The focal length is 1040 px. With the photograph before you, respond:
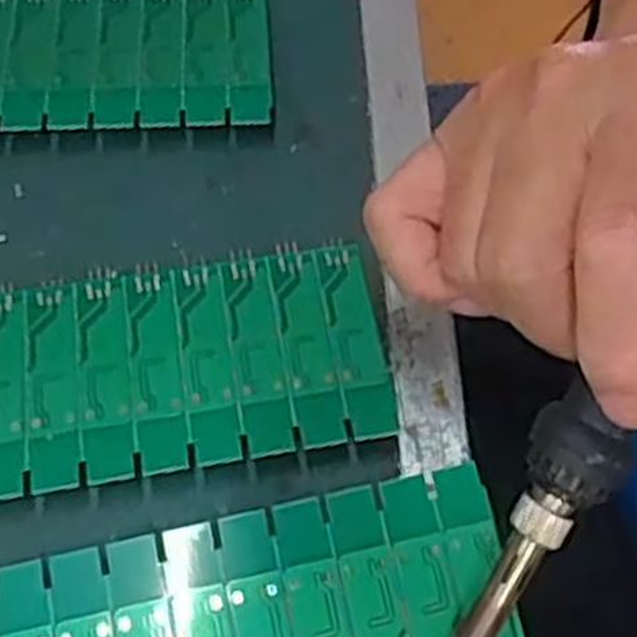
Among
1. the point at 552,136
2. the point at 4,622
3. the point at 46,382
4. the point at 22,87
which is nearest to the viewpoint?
the point at 552,136

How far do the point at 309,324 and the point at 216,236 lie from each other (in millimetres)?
45

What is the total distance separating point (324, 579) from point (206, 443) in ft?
0.15

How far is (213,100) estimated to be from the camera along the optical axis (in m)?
0.33

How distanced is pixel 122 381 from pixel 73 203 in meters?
0.07

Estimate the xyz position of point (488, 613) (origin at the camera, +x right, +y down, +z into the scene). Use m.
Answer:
(0.040, 0.068, 0.245)

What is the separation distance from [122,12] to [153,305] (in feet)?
0.35

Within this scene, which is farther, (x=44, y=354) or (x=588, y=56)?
(x=44, y=354)

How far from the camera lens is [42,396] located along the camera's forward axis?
0.937 ft

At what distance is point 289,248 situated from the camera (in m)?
0.31

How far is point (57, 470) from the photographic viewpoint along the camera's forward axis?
276 millimetres

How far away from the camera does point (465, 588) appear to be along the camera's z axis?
267 millimetres

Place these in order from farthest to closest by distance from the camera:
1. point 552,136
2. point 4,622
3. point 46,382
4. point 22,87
point 22,87 → point 46,382 → point 4,622 → point 552,136

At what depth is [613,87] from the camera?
0.717 feet

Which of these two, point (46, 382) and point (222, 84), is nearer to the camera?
point (46, 382)

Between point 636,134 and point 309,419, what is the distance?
11.9 cm

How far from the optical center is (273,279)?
307mm

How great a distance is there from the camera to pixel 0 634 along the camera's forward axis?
0.26 m

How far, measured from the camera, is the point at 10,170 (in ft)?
1.06

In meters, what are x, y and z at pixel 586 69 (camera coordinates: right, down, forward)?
(0.059, -0.055, 0.225)

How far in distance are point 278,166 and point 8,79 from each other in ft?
0.29

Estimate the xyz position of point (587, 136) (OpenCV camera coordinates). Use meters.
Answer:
(0.059, -0.040, 0.221)

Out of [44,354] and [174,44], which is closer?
[44,354]
